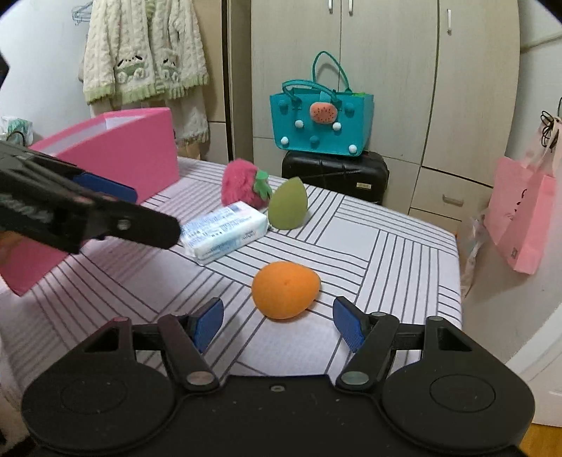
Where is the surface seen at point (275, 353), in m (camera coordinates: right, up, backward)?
(-0.001, -0.071, -0.161)

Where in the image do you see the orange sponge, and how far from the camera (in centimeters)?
[285,289], 16.7 centimeters

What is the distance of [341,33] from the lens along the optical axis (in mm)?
682

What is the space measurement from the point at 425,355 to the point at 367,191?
31.32 inches

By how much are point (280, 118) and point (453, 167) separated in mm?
681

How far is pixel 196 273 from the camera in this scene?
0.22m

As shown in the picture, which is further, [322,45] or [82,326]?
[322,45]

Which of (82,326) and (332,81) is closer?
(82,326)

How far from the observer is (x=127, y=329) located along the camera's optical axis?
0.07 m

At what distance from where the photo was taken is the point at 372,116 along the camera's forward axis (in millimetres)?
822

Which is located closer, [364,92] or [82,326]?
[82,326]

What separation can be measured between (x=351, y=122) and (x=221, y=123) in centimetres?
73.9

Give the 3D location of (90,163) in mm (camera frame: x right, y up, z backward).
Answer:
(-203, 87, -222)

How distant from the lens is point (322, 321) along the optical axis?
0.595 feet

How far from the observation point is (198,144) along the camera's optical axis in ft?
4.03

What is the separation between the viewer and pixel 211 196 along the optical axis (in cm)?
32.4

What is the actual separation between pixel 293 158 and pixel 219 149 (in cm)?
62.3

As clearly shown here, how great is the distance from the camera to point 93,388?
0.141 feet
